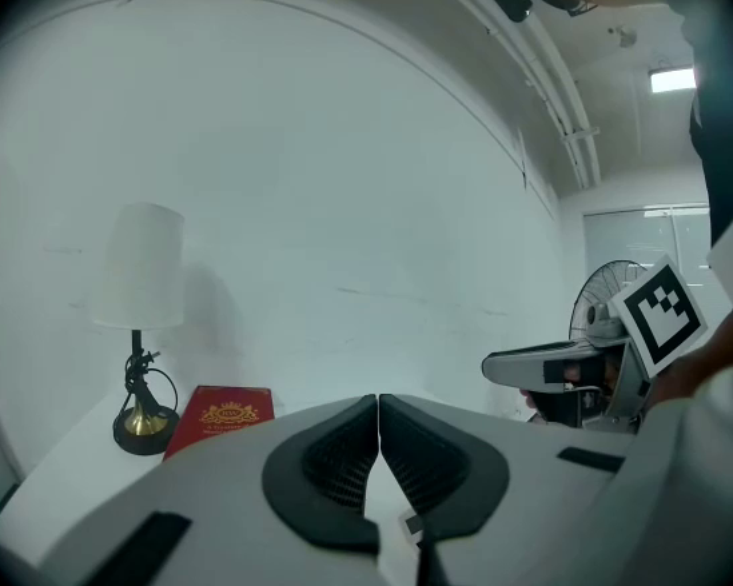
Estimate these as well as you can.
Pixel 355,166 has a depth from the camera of 52 cm.
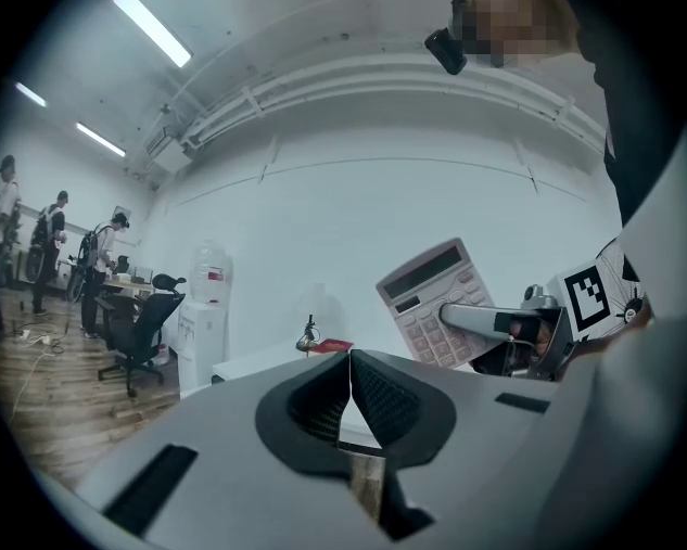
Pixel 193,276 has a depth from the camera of 105 cm.
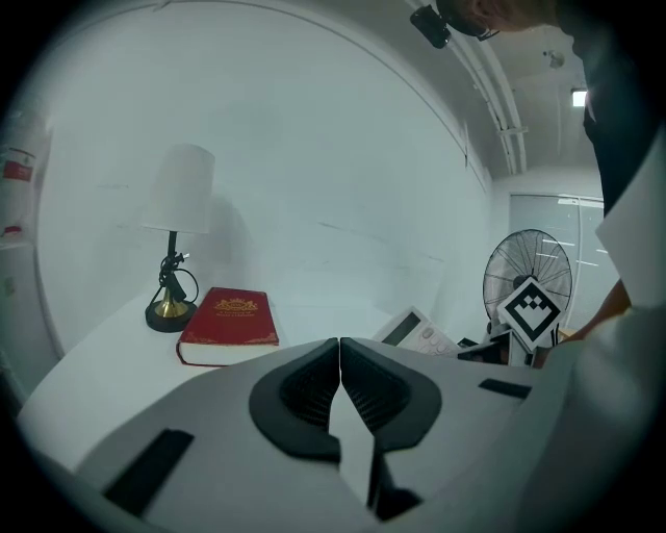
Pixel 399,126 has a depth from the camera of 62 cm.
